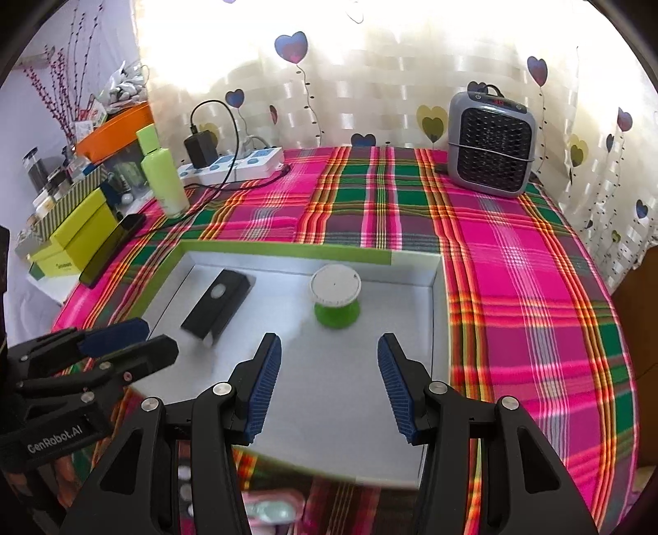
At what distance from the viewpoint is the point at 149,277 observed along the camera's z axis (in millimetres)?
246

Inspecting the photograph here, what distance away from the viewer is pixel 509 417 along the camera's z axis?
2.15 inches

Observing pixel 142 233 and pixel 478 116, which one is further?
pixel 142 233

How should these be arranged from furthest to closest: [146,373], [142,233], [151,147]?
[142,233], [151,147], [146,373]

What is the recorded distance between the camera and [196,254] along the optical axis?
232 mm

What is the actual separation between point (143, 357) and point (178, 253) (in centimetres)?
14.2

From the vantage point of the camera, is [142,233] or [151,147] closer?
[151,147]

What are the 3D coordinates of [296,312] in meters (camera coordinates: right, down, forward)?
(-0.023, 0.028, 0.191)

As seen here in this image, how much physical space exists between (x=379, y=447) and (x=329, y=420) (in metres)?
0.035

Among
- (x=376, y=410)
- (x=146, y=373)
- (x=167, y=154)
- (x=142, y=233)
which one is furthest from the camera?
(x=142, y=233)

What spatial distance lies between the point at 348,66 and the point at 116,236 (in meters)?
0.495

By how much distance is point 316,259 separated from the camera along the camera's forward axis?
196 millimetres

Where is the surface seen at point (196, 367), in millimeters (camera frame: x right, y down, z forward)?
(-101, 70, 168)

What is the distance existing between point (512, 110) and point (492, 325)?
24.2cm

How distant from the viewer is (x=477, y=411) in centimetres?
6.5

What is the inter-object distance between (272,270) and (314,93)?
36.4cm

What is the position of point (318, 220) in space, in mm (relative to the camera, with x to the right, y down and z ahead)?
(-10, -59, 264)

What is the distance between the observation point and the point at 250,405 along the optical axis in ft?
0.234

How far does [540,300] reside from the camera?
16.2 centimetres

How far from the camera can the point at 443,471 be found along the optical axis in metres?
0.043

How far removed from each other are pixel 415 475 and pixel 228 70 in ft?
2.110

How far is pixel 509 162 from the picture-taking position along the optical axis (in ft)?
0.732

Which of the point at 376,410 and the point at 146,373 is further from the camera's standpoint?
the point at 376,410
